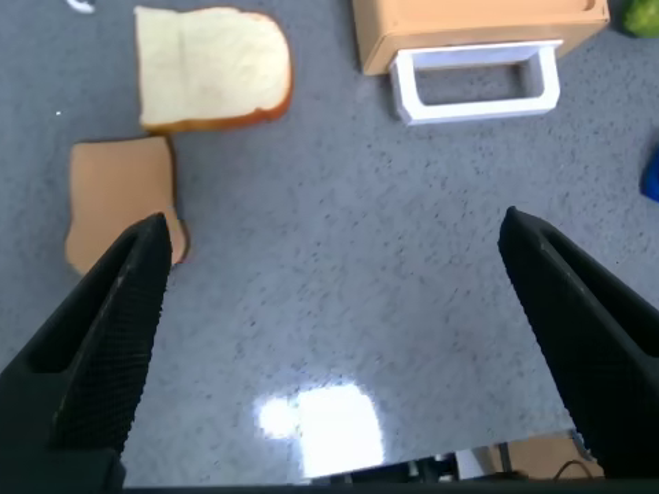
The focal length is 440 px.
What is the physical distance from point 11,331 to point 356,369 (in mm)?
294

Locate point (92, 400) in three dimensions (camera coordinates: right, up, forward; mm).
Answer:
(-41, -26, 73)

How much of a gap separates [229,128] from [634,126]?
1.326 ft

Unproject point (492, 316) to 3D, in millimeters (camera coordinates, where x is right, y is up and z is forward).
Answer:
(150, -64, 422)

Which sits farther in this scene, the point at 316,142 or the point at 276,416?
the point at 316,142

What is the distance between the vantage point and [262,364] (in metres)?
0.383

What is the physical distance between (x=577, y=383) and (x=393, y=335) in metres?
0.317

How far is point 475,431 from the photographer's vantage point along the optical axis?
0.411 metres

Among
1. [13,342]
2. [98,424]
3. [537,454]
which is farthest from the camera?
[537,454]

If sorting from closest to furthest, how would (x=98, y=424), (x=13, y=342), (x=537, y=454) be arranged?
(x=98, y=424) → (x=13, y=342) → (x=537, y=454)

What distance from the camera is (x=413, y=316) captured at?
0.409 m

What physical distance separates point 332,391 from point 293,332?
6.3 cm

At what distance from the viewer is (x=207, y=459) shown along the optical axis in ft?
1.208

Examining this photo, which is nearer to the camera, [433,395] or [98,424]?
[98,424]

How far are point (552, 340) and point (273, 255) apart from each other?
1.011ft

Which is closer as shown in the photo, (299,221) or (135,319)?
(135,319)

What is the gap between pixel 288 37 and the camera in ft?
1.349

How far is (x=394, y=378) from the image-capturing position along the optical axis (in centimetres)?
40.2

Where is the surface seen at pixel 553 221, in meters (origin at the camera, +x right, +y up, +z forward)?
(0.216, 0.025, 0.441)

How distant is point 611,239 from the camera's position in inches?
17.70

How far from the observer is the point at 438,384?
40.8cm

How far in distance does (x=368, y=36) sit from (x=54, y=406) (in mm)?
381

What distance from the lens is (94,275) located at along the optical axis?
88 millimetres
